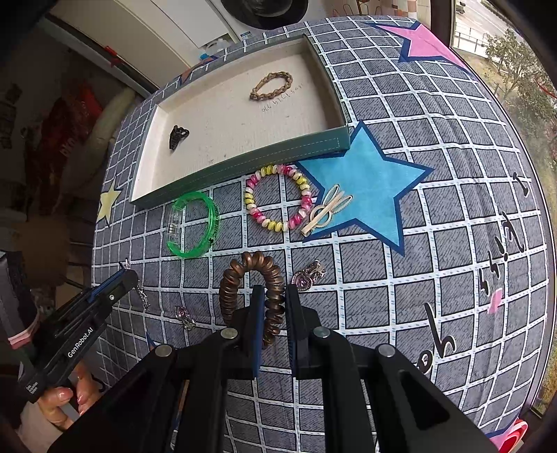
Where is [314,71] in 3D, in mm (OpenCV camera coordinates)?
(54, -216, 214)

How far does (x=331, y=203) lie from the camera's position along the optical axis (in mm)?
180

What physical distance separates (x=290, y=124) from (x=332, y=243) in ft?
0.444

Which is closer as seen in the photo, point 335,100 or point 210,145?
point 335,100

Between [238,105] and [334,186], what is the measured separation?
17.8cm

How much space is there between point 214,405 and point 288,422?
0.184 metres

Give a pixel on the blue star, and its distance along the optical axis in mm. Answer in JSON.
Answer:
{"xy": [369, 181], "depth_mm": 173}

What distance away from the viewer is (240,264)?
12.9cm

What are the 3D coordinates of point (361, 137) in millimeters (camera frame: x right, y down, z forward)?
(87, -98, 182)

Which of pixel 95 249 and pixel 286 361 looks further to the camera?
pixel 95 249

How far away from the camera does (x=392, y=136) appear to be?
0.169 meters

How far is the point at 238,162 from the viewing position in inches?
7.73

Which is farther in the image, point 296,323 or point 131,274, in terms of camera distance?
point 131,274

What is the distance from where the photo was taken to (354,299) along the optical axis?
0.160m

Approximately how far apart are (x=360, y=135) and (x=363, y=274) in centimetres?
13.4

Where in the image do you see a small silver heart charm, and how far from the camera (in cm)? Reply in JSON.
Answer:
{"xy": [308, 277], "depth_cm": 17.4}

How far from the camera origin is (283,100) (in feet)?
0.723

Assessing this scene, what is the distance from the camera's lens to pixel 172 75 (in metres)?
0.833

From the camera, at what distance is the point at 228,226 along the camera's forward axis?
21.9 cm

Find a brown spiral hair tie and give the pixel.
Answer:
[252,286]

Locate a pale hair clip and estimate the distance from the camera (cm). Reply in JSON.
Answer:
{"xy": [327, 209], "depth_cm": 18.0}
